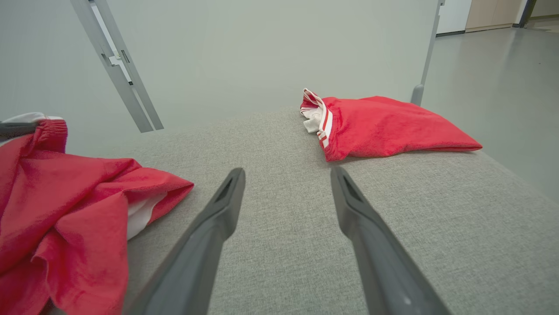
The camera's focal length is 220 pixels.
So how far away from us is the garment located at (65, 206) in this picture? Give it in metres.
0.18 m
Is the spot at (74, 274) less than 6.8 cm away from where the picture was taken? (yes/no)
No
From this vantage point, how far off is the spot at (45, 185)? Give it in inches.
7 in
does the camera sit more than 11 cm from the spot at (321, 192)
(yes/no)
Yes
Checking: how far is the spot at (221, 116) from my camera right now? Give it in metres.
0.75 m
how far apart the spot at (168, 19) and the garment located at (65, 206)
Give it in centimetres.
59 cm
